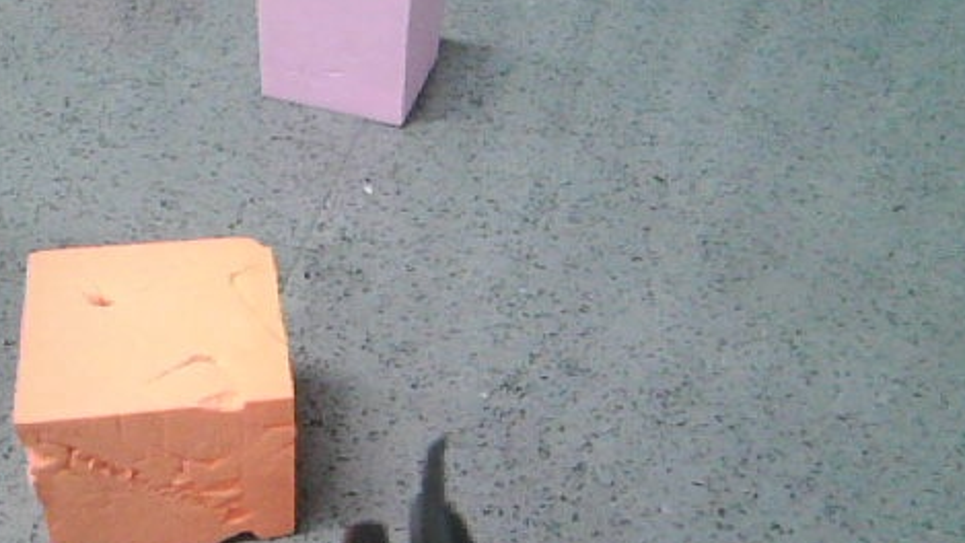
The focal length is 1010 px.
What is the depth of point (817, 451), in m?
0.314
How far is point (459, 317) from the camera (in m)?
0.345
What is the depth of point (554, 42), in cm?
48.3
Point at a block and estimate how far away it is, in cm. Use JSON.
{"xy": [155, 383], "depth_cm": 23.8}
